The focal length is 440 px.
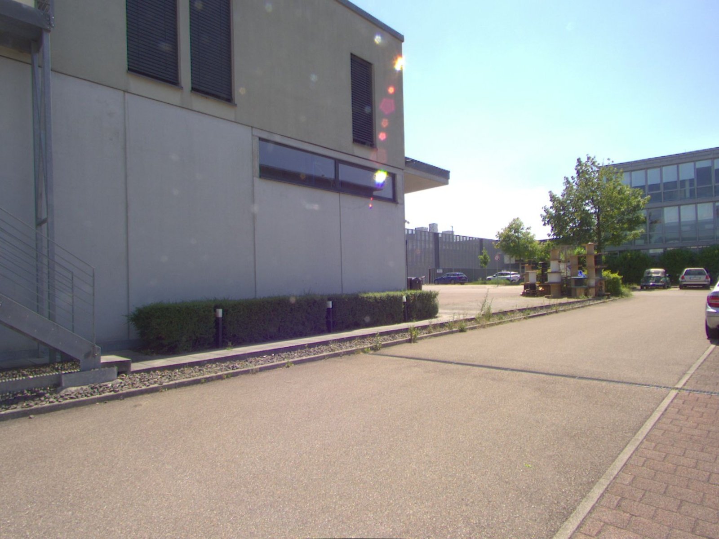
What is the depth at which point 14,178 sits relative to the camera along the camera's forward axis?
7.20m

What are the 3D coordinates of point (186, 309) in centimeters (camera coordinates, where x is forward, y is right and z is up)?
(795, -315, -70)

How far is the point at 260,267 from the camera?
10598 millimetres

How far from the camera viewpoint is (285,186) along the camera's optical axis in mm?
11284

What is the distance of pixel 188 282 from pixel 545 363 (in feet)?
23.4

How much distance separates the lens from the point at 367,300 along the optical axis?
11533mm

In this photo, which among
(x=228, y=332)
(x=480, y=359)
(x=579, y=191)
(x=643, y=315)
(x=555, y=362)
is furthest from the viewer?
(x=579, y=191)

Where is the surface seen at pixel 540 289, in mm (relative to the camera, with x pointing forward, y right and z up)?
(26077, 10648, -1101)

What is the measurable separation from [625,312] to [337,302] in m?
12.1

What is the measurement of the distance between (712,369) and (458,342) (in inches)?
183

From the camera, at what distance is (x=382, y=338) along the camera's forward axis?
33.2 ft

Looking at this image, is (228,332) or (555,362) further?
(228,332)

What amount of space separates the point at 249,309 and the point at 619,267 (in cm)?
3962

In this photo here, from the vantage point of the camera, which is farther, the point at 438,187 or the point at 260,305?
the point at 438,187

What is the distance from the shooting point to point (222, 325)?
8.48 meters

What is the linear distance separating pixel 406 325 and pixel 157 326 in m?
6.52

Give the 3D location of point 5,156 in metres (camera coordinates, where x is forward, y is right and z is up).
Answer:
(7.13, -5.76, 1.76)

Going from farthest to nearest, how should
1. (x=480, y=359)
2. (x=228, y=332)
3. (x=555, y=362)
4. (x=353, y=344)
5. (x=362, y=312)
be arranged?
(x=362, y=312)
(x=353, y=344)
(x=228, y=332)
(x=480, y=359)
(x=555, y=362)

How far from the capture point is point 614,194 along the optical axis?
32.9m

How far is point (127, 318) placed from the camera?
8391 millimetres

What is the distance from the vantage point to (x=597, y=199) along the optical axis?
37.9 metres

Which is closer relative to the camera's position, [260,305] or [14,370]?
[14,370]

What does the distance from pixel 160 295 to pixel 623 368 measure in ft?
27.5
